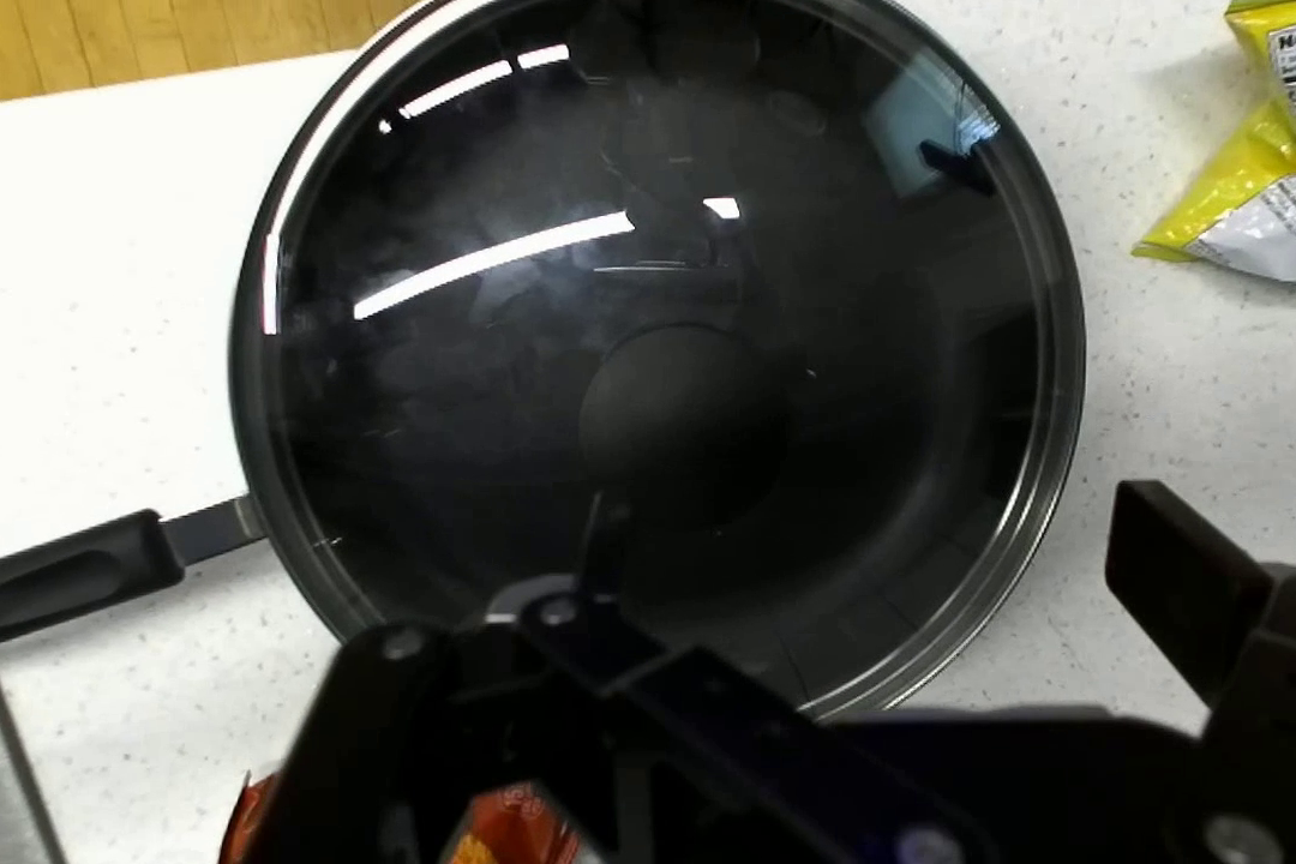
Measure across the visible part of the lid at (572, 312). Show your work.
Actual span ≈ 27.8 cm
Endpoints: (248, 260), (1079, 395)
Span in the image = √((1079 - 248)² + (395 - 260)²) = 842 px
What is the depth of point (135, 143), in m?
0.316
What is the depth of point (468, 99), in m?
0.289
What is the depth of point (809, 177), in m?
0.322
